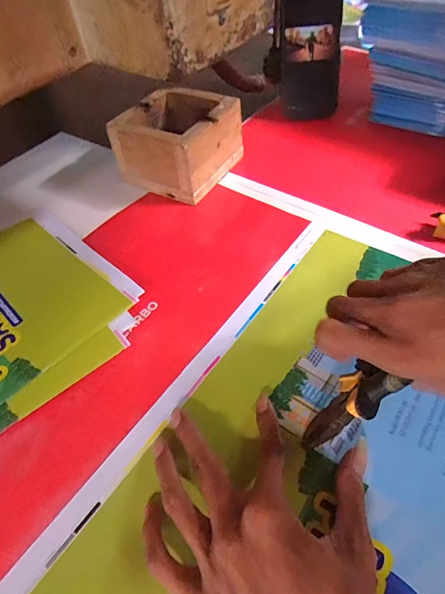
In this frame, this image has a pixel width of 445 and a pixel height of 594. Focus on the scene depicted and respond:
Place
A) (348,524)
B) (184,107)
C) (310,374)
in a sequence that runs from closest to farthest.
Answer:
1. (348,524)
2. (310,374)
3. (184,107)

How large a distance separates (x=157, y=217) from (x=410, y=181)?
12.25 inches

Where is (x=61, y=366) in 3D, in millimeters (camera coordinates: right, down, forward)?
(-136, 59, 318)

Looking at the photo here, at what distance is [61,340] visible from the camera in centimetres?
33.3

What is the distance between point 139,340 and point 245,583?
0.201 m

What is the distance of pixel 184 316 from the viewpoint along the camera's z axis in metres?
0.355

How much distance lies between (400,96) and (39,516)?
0.617 m

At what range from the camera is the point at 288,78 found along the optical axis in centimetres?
55.1

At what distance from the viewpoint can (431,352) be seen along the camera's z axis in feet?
0.650

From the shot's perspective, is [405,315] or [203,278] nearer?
[405,315]

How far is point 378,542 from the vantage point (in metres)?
0.234

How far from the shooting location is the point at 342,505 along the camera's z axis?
0.749ft

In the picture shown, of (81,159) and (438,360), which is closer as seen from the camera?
(438,360)

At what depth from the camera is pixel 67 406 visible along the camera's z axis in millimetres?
301

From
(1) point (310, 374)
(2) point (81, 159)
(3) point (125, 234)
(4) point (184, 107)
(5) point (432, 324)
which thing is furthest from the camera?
(2) point (81, 159)

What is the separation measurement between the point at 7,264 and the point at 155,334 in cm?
20.2

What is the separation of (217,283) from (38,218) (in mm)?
253

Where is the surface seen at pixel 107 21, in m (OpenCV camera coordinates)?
(-0.080, -0.191, 0.262)

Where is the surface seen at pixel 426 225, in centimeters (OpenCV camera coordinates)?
(22.1, -7.7, 40.8)

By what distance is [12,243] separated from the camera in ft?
1.439

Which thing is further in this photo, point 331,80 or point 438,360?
point 331,80

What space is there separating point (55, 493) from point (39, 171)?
1.454 feet

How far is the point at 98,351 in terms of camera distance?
12.88 inches
